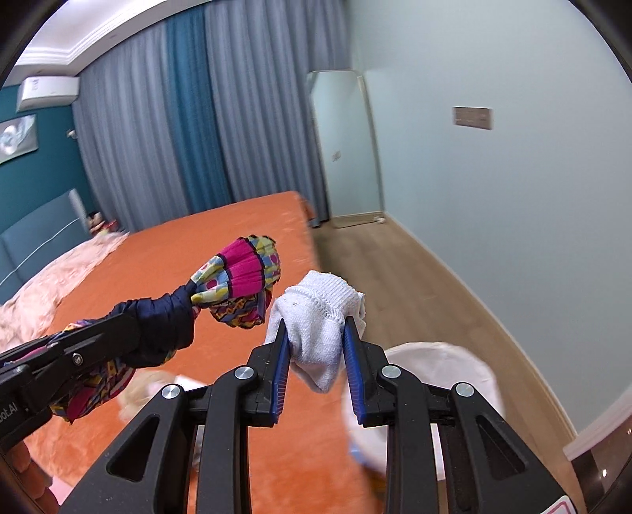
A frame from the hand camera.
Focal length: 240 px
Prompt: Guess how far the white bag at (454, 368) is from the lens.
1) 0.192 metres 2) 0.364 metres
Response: 2

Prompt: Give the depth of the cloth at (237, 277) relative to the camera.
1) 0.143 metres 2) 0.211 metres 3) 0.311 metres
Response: 1

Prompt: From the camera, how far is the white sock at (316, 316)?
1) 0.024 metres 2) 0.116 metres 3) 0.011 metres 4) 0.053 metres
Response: 2

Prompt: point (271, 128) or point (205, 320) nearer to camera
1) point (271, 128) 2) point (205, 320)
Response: 2

